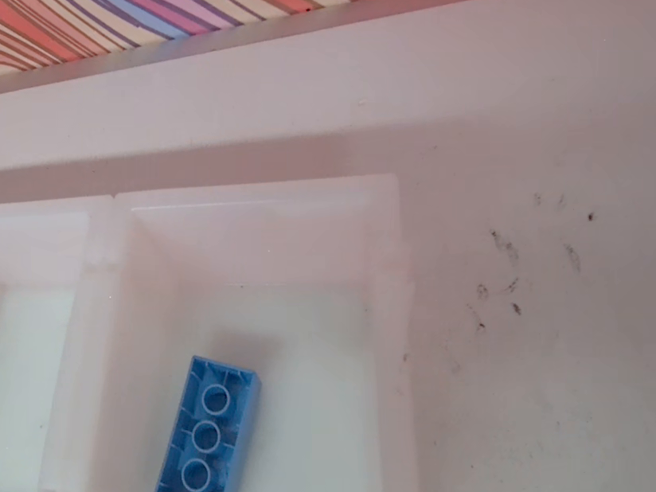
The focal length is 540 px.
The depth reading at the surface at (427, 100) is 33.8 centimeters.
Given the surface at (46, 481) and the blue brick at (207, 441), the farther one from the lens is the blue brick at (207, 441).
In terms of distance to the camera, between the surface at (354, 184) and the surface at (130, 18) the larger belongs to the surface at (130, 18).
